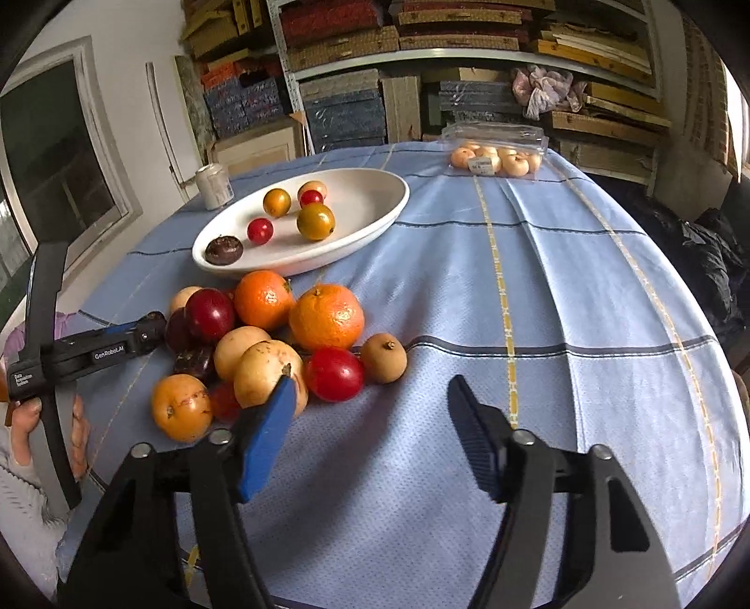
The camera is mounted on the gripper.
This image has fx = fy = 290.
Report the depth value at the small brown round fruit at x=381, y=354. In cm, please. Use a full sentence.
=> The small brown round fruit at x=381, y=354 sits 15 centimeters from the camera.
Checking: how far is the red tomato at x=334, y=373 from my camera right now? In cm, please. Use a full sentence.
=> In camera coordinates, the red tomato at x=334, y=373 has a depth of 15 centimeters.
How wide is the red tomato at x=334, y=373 where the fingers would close on it? In cm, please. Use a full sentence.
=> Measured across, the red tomato at x=334, y=373 comes to 3 centimeters.
